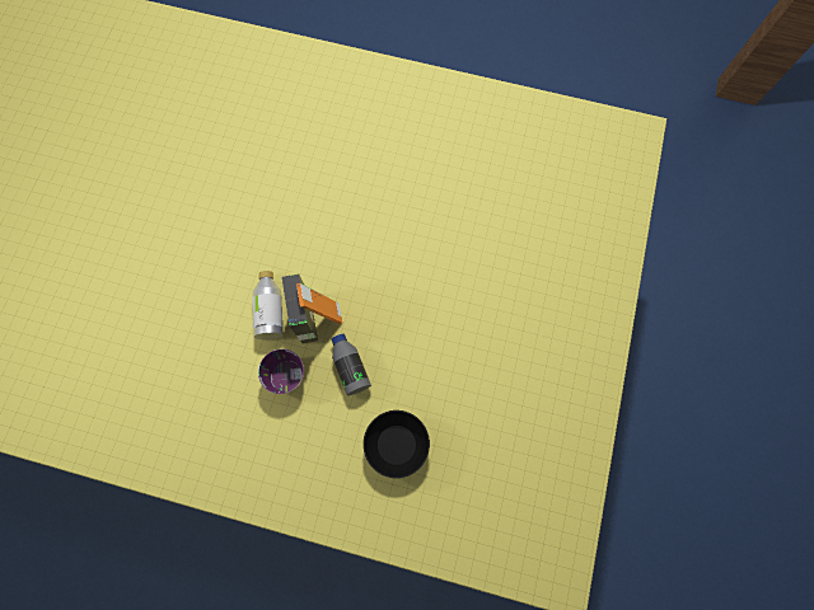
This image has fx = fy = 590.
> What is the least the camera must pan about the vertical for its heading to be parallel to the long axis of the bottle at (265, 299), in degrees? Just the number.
7
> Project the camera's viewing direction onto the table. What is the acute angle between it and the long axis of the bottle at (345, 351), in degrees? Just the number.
24
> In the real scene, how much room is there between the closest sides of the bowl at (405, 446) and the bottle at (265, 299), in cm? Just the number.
25.6
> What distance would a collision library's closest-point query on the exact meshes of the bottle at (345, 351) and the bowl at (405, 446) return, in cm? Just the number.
6.3
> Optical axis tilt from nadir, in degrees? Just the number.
17
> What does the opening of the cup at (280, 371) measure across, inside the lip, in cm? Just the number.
8.6
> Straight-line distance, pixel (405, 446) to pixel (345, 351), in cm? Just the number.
22.2
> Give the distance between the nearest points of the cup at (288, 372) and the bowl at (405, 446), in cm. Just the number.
15.6
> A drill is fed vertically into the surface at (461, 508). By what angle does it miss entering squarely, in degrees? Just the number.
0
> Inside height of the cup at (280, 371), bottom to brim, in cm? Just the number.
6.1
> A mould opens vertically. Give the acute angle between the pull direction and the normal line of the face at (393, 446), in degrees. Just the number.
0
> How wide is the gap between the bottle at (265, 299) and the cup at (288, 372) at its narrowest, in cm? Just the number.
3.9
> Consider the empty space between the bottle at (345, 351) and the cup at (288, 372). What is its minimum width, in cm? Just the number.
6.0
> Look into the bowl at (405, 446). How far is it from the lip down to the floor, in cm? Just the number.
4.4
